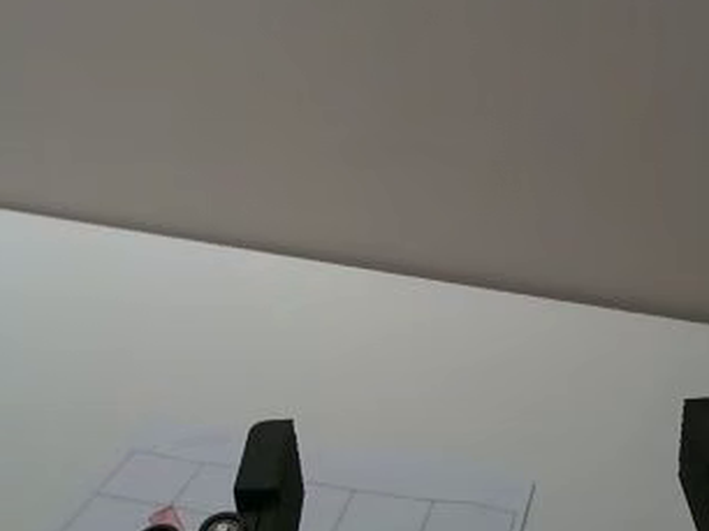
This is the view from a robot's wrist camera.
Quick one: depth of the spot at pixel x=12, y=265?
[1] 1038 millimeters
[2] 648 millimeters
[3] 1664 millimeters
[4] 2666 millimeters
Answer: 2
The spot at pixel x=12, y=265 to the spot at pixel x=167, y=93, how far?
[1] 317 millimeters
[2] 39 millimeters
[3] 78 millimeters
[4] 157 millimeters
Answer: 4
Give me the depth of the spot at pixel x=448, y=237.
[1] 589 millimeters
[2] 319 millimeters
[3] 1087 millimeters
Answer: 1
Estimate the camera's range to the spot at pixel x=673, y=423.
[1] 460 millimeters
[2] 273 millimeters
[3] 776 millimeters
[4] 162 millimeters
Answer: 1
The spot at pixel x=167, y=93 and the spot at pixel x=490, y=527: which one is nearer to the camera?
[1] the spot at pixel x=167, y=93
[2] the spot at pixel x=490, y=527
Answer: 2
